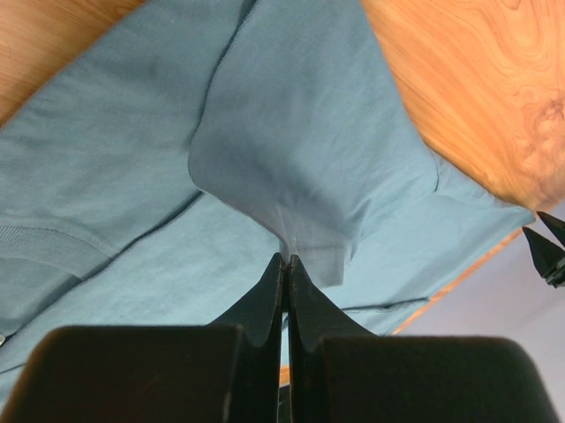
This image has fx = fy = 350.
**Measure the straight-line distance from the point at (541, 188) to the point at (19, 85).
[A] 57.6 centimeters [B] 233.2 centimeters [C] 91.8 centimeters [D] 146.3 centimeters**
A

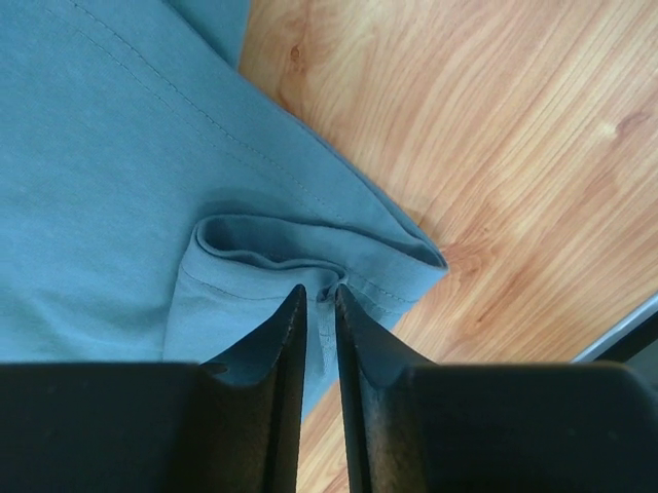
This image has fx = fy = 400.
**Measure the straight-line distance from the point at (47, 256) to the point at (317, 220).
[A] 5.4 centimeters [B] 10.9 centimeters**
B

